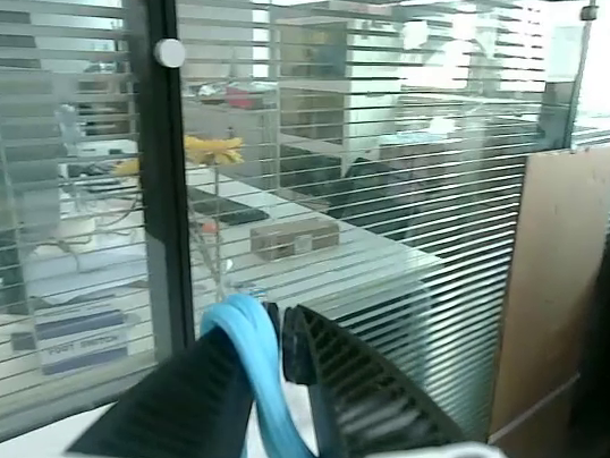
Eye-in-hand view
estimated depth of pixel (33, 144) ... 60.5 cm
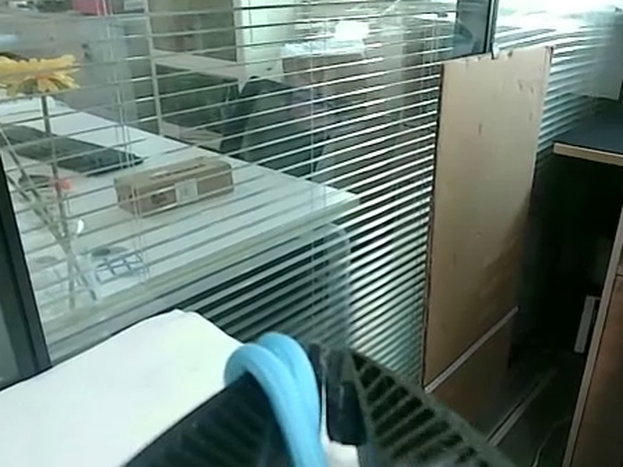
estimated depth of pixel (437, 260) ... 134.5 cm
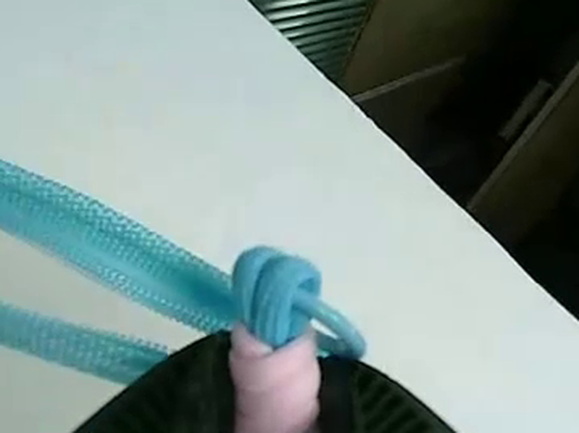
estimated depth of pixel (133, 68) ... 49.7 cm
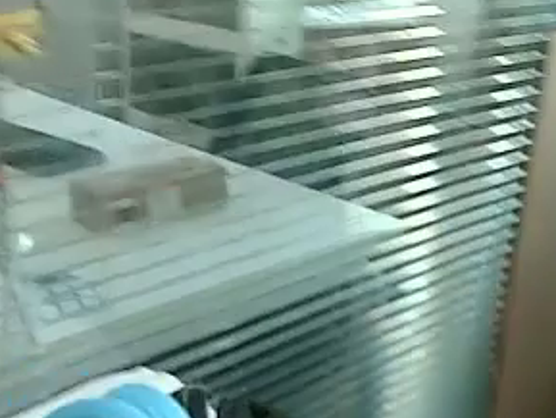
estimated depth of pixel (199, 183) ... 84.8 cm
